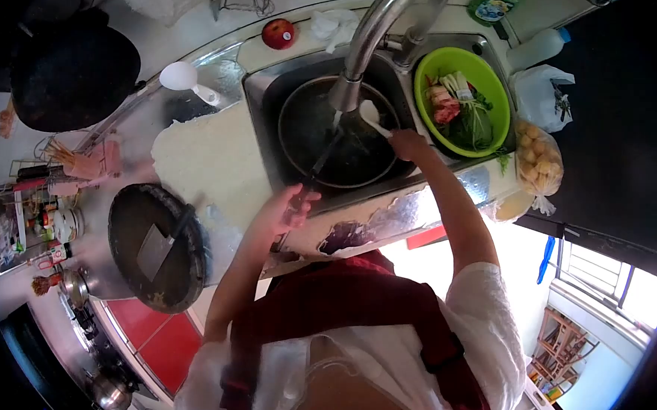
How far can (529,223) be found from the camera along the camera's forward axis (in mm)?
615

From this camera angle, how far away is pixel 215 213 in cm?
51.0

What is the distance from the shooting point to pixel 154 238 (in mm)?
463

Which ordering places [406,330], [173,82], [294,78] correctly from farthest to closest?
[294,78] > [173,82] > [406,330]

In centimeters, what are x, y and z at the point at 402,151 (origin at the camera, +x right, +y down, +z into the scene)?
(15.7, -11.2, 46.4)

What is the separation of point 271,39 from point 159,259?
0.599 metres

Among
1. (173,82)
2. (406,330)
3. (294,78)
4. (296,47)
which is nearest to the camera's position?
(406,330)

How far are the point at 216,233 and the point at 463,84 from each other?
770 mm

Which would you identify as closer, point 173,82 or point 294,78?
point 173,82

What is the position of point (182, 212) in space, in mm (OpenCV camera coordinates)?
(-345, 22, 469)

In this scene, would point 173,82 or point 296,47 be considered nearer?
point 173,82

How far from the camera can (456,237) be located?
0.336 m

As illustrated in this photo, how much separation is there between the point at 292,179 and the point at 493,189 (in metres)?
0.522

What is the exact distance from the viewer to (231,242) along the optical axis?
0.518 metres

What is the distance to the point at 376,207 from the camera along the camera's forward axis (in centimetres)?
50.2

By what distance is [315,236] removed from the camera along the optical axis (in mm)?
510

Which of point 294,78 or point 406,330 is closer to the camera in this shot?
point 406,330

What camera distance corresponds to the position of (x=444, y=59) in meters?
0.517

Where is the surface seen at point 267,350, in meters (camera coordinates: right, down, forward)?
(-0.063, 0.154, 0.202)

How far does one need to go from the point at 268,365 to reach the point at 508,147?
73.6 cm

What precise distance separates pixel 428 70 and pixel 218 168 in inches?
24.32

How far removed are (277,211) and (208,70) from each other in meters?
0.417

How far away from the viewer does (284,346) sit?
0.208 meters
